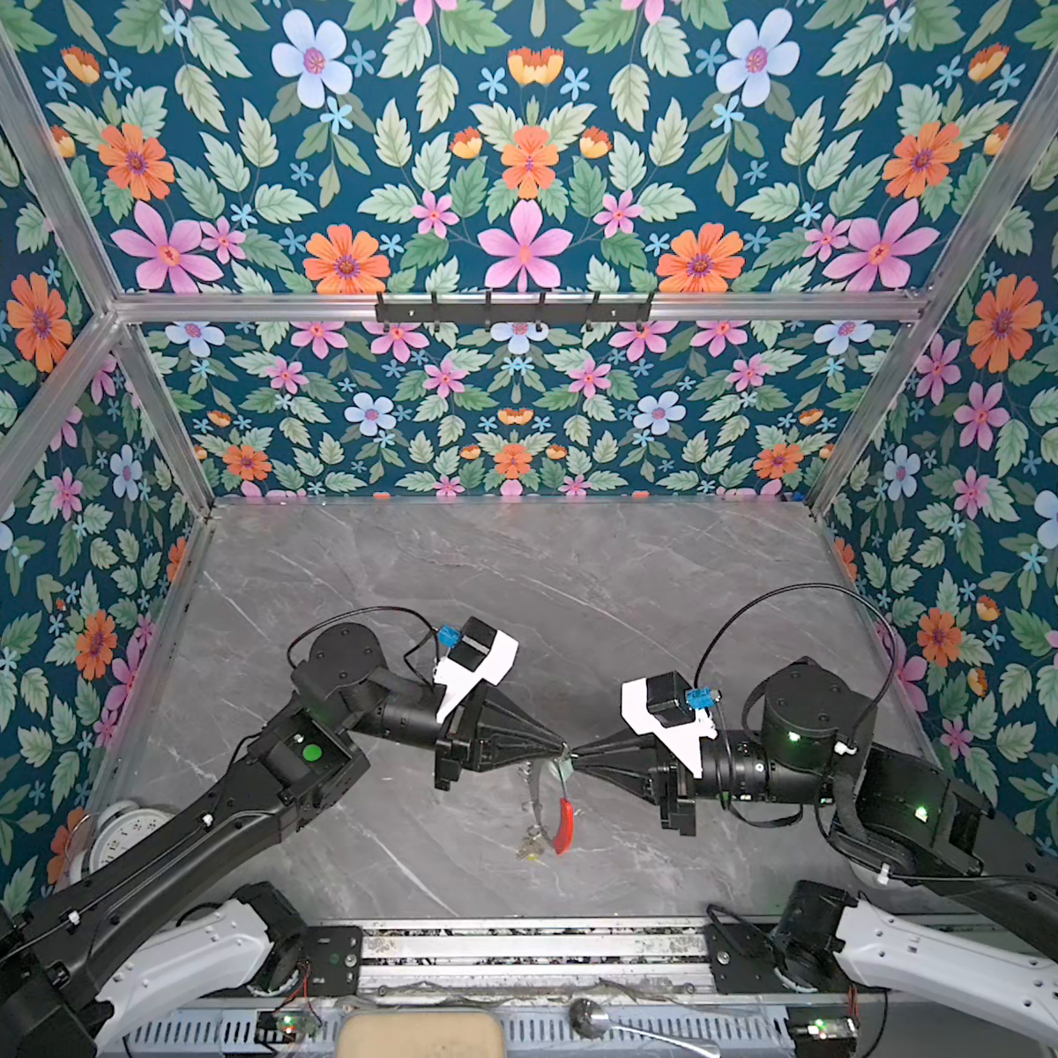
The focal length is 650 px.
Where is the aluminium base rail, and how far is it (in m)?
(674, 958), 0.765 m
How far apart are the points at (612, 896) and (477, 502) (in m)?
0.713
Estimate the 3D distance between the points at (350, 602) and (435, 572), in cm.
15.3
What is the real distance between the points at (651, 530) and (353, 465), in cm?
56.8
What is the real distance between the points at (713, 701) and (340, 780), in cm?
30.6
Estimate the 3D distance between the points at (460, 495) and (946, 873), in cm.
95.5
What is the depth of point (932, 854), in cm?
44.5
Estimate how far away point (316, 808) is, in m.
0.540
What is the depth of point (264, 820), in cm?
49.8
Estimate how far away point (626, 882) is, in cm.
81.4
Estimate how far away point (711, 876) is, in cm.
81.9
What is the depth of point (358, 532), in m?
1.195
